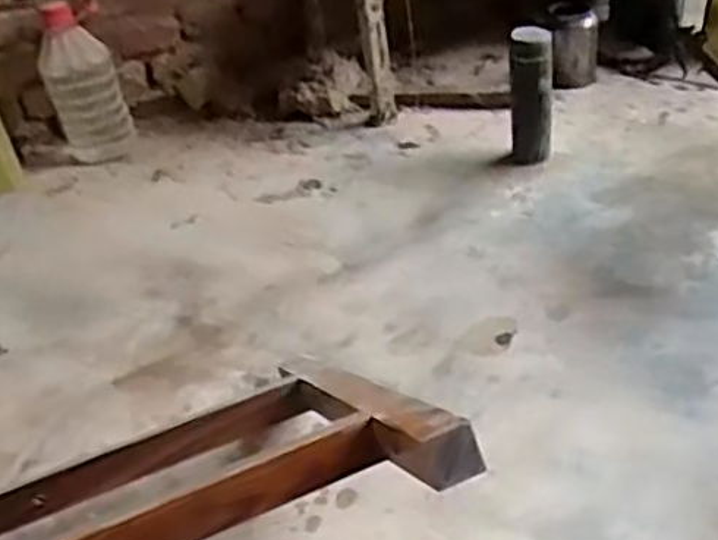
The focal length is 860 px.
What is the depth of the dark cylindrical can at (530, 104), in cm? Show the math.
Opposite edges: (531, 25), (530, 164)
Physical size ≈ 22.7 cm
Size in pixels = √((531 - 530)² + (164 - 25)²) = 139 px
Distance = focal length · physical size / size in pixels = 860 · 22.7 / 139 = 140.4 cm
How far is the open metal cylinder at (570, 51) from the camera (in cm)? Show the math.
Opposite edges: (573, 3), (573, 89)
Physical size ≈ 16.2 cm
Size in pixels = 89 - 3 = 86 px
Distance = focal length · physical size / size in pixels = 860 · 16.2 / 86 = 162.0 cm
